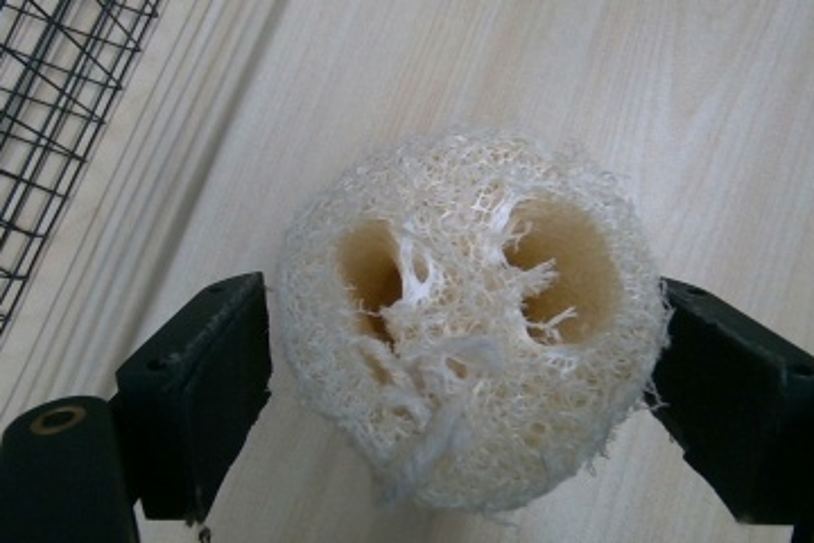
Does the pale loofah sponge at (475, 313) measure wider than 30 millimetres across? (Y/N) Y
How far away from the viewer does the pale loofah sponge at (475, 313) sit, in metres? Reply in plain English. Along the camera's viewing axis, the pale loofah sponge at (475, 313) is 0.075 metres out.
